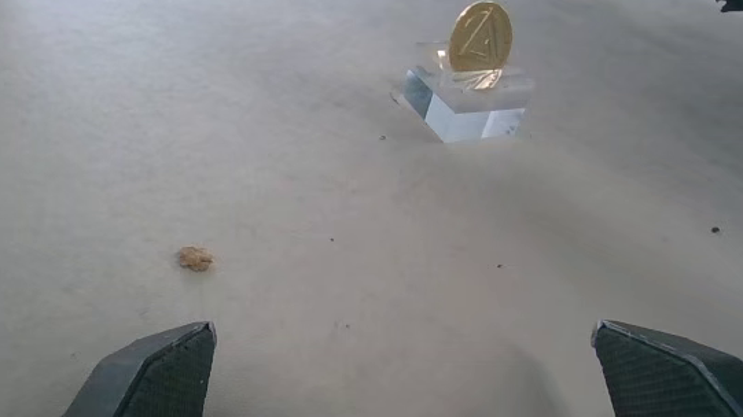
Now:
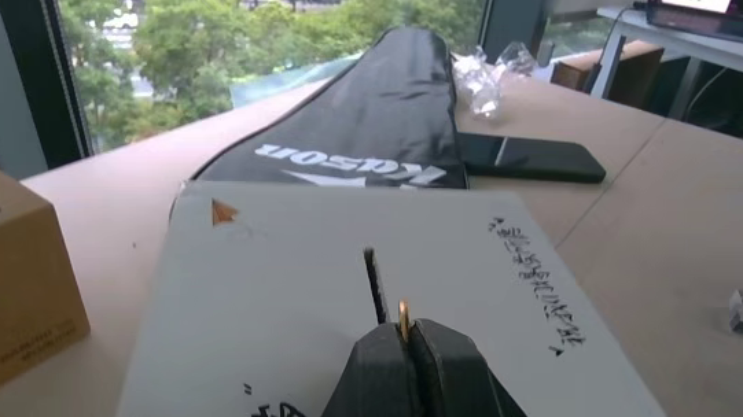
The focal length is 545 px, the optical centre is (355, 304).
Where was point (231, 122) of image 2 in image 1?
out of view
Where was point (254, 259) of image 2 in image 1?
out of view
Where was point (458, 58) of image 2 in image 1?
out of view
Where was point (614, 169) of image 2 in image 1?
out of view
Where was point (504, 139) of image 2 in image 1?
out of view
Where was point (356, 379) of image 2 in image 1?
on the gripper
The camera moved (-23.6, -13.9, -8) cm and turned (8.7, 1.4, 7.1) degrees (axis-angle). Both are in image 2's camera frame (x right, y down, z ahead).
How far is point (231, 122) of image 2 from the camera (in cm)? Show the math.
Same point in image 1: out of view, so can't triangulate
Estimated depth ≈ 51.3 cm
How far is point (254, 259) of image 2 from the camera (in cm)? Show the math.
Same point in image 1: out of view, so can't triangulate
Estimated depth ≈ 14.6 cm
